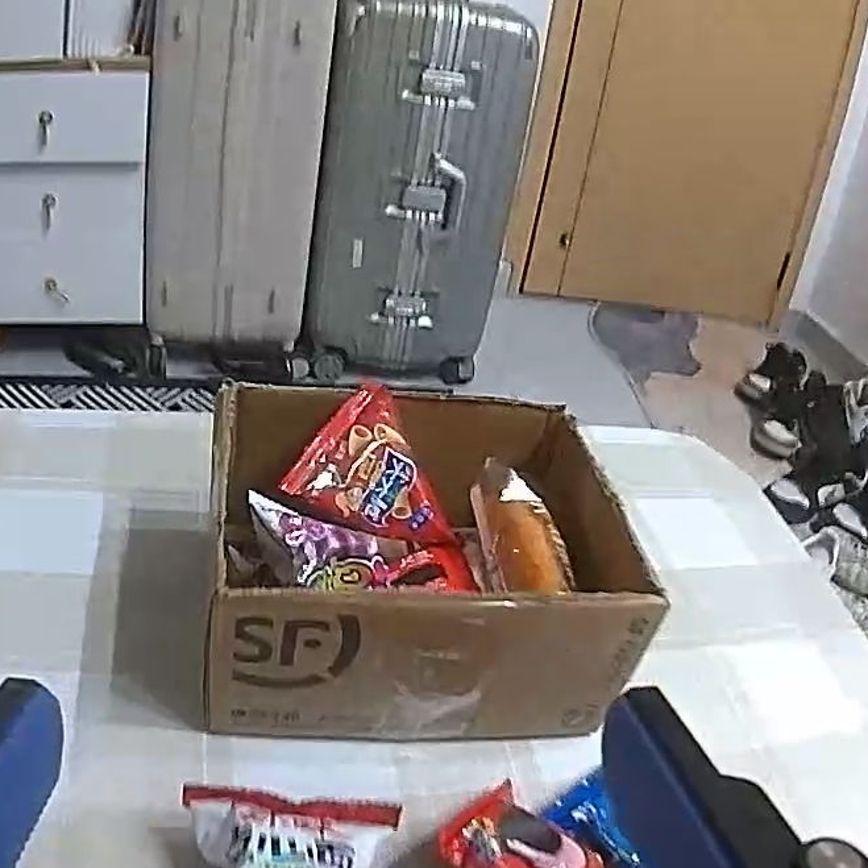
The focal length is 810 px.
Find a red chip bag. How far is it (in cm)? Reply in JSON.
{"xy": [358, 476], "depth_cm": 46.4}
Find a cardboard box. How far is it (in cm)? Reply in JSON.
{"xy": [366, 667], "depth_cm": 38.3}
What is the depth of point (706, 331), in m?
2.376
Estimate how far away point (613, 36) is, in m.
1.914
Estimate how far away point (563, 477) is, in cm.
49.1
